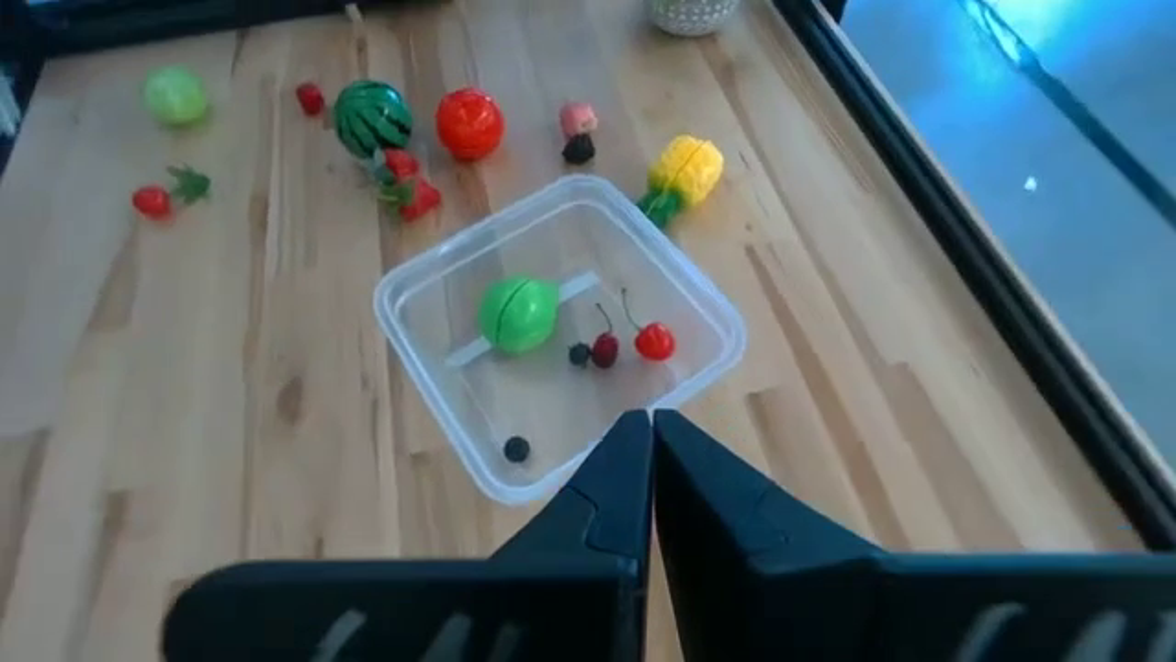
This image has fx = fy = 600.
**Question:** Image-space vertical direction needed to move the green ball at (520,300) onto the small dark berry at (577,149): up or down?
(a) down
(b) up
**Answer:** b

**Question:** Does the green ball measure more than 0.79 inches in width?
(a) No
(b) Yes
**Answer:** b

